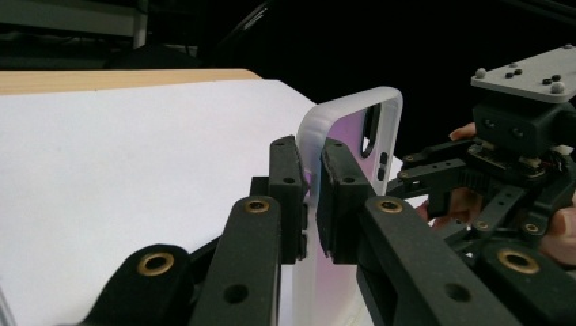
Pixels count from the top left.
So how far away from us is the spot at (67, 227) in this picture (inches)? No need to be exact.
roughly 9 inches
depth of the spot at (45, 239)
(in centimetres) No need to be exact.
roughly 22 centimetres
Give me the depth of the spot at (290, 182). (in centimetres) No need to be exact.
roughly 9 centimetres
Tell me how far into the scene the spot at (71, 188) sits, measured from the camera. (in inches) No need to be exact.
roughly 10 inches
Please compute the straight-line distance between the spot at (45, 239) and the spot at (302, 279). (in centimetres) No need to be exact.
roughly 21 centimetres
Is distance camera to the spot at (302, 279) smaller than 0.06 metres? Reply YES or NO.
NO
